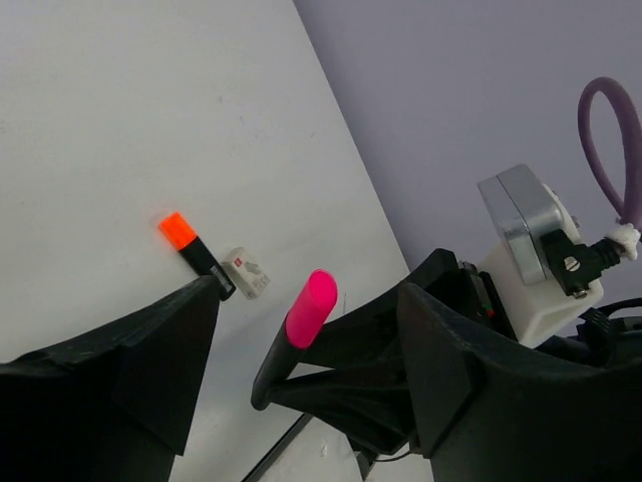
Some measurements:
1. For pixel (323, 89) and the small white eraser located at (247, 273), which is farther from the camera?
pixel (323, 89)
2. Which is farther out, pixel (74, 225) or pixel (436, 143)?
pixel (436, 143)
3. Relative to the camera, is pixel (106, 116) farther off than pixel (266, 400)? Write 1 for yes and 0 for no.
1
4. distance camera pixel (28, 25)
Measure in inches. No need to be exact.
14 inches
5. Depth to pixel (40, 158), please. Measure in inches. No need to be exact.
13 inches
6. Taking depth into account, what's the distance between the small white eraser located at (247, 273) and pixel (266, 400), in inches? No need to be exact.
9 inches
